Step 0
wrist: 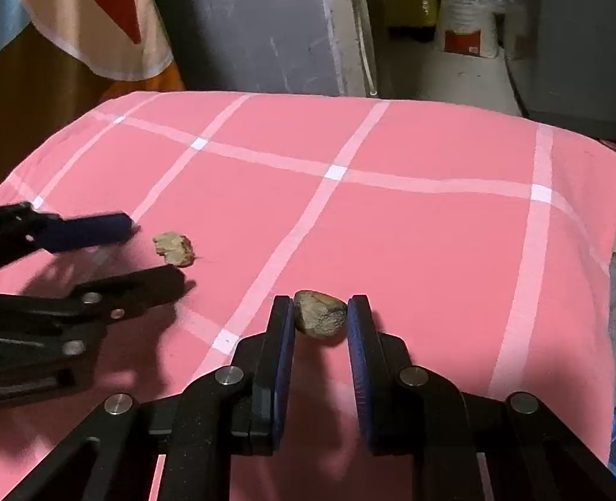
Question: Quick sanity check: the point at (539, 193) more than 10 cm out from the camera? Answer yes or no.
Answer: yes

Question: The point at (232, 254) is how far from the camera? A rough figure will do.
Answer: Maybe 17 cm.

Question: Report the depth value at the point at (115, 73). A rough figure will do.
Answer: Around 39 cm.

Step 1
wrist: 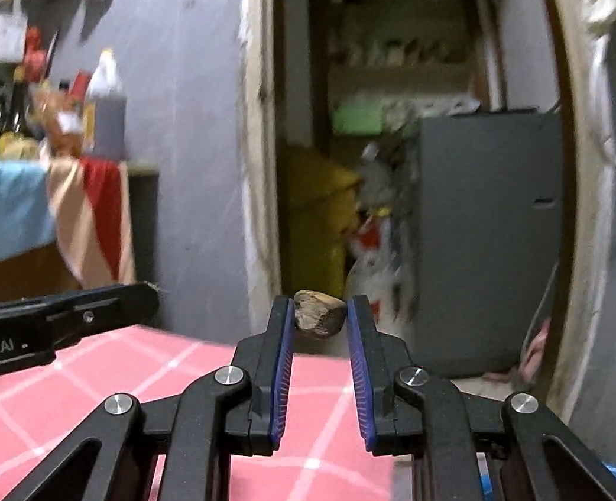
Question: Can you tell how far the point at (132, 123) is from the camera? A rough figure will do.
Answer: The camera is 74 cm from the point at (132, 123).

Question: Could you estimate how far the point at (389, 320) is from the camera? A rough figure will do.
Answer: Roughly 162 cm.

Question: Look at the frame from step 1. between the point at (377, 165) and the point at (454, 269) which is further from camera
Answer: the point at (377, 165)

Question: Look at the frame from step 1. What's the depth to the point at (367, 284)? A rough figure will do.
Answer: It's roughly 162 cm from the lens.

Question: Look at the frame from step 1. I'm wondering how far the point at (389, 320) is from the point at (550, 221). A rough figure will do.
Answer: 88 cm

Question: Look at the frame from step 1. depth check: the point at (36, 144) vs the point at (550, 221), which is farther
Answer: Looks like the point at (550, 221).

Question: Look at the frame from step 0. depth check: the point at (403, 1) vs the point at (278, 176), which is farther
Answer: Looks like the point at (403, 1).

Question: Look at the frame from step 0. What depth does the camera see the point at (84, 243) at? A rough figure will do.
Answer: Approximately 17 cm.

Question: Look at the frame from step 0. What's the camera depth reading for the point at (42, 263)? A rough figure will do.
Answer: The depth is 20 cm.

